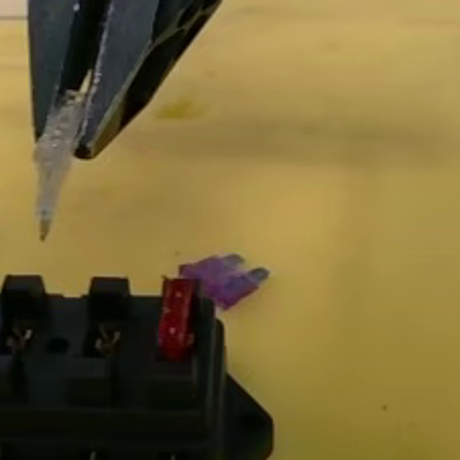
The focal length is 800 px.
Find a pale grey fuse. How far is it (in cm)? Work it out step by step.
Location: (49, 176)
Edge pixels: (36, 216), (69, 90)
Size in the image = √((69 - 36)² + (216 - 90)²) = 130 px
Actual size ≈ 2.0 cm
Distance from the camera = focal length · actual size / size in the image = 800 · 2.0 / 130 = 12.3 cm
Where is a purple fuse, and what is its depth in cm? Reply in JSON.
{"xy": [222, 279], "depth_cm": 20.6}
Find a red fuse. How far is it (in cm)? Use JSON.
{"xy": [178, 318], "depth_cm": 14.9}
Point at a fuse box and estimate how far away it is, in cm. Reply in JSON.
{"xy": [76, 414], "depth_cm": 14.2}
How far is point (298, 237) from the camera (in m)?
0.219
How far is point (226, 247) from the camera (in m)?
0.217
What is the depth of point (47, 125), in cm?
11.9
